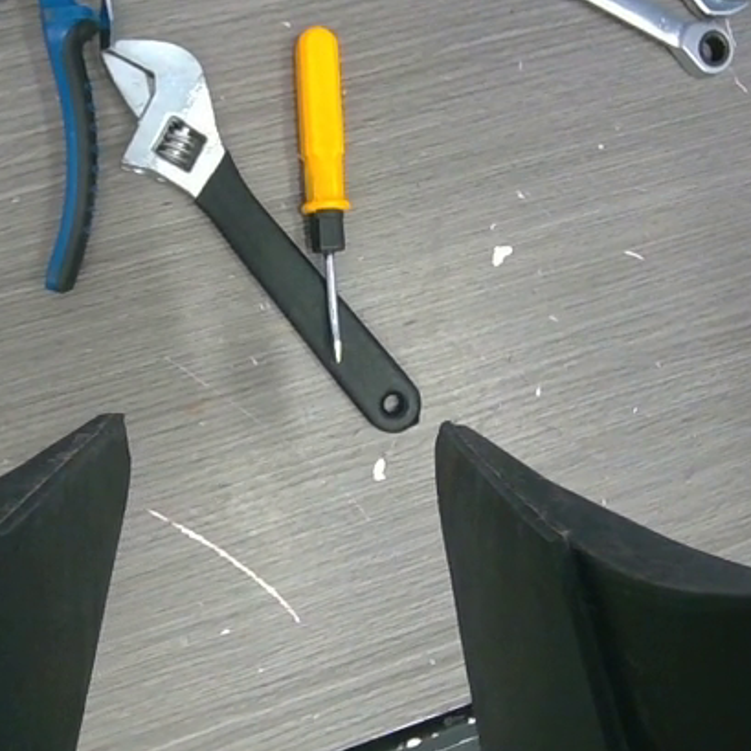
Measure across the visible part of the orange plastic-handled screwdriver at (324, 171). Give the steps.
Real size ≈ 12.0 cm
Opposite edges: (318, 28), (331, 332)
Size in the image = sqrt((331 - 318)^2 + (332 - 28)^2) = 304 px
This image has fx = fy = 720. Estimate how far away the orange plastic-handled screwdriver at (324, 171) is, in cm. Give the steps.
Distance from the camera = focal length * real size / size in the image = 720 * 12.0 / 304 = 28.4 cm
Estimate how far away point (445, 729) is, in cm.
31.9
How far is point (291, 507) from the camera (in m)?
0.30
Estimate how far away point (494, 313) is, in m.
0.31
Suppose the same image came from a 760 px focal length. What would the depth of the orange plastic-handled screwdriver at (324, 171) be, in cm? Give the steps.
Distance from the camera = focal length * real size / size in the image = 760 * 12.0 / 304 = 30.0 cm
